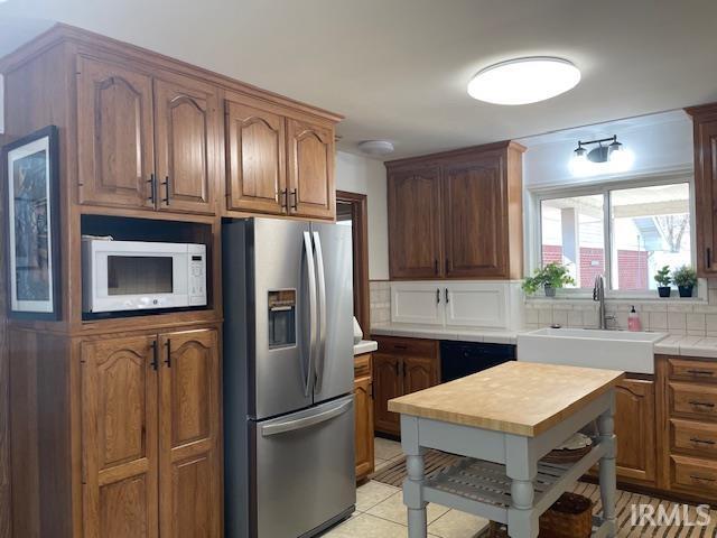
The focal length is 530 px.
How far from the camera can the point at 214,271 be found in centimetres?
250

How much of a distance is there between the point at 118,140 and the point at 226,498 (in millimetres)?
1693

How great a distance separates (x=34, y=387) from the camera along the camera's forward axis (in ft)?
7.18

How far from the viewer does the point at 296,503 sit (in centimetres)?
259

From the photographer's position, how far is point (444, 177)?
14.1 feet

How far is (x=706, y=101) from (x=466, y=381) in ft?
7.52

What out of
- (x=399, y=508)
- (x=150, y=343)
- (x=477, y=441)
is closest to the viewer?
(x=477, y=441)

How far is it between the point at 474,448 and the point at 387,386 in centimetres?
245

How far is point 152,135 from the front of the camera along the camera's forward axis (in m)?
2.25

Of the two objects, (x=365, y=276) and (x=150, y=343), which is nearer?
(x=150, y=343)

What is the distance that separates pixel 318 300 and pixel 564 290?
7.64 feet

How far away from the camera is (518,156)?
13.7ft

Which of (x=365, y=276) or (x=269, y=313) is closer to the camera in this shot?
(x=269, y=313)

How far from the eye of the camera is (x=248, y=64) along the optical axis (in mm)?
2396

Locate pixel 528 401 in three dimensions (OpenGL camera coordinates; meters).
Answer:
(0.64, -0.50, -1.98)

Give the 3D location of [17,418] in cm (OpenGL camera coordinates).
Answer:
(-151, -66, -232)

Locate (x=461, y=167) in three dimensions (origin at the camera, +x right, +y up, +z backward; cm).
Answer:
(82, 82, -423)

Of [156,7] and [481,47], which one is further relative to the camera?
[481,47]

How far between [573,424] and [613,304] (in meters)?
2.05

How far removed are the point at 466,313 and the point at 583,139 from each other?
1.60m

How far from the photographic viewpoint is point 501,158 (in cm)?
404

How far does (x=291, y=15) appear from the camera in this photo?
1942 millimetres

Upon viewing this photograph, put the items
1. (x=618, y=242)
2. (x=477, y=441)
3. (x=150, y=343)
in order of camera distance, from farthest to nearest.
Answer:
1. (x=618, y=242)
2. (x=150, y=343)
3. (x=477, y=441)
